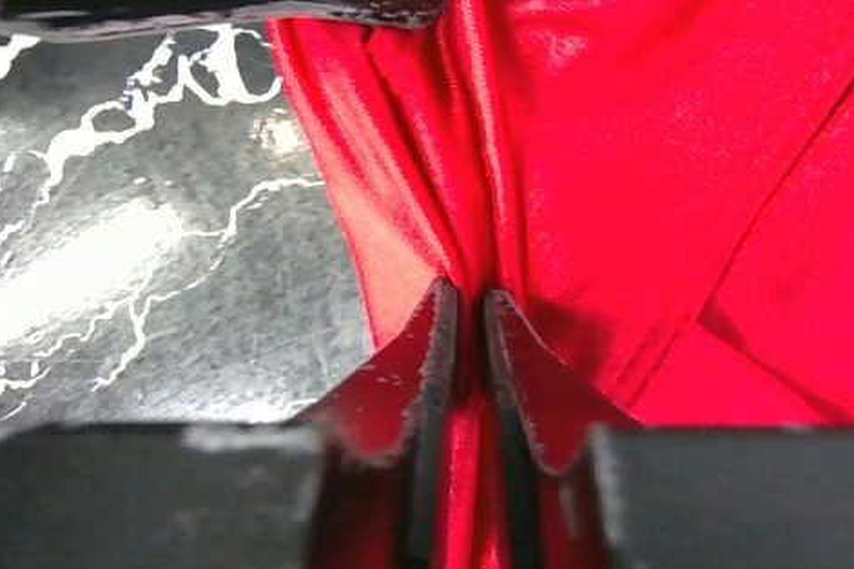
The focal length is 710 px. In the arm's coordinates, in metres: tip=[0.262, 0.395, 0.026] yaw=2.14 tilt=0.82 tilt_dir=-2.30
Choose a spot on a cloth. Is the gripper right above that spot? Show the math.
Cloth: pixel (722, 107)
Where the gripper would land: (470, 303)
Offset right in the picture ≈ 0.050 m
Offset up in the picture ≈ 0.039 m
Picture right, in the arm's axes = (cos(yaw), sin(yaw)) = (cos(2.14), sin(2.14)) = (-0.539, 0.842)
Picture up, in the arm's axes = (-sin(yaw), cos(yaw)) = (-0.842, -0.539)
Move = offset right · picture right + offset up · picture up = 0.050 · (-0.539, 0.842) + 0.039 · (-0.842, -0.539) = (-0.060, 0.021) m
New position = tip + move = (0.262, 0.395) + (-0.060, 0.021) = (0.202, 0.416) m
Distance to move = √((-0.060)² + 0.021²) = 0.064 m
Lined up (within 0.02 m)? 0.064 ≥ 0.02, so no
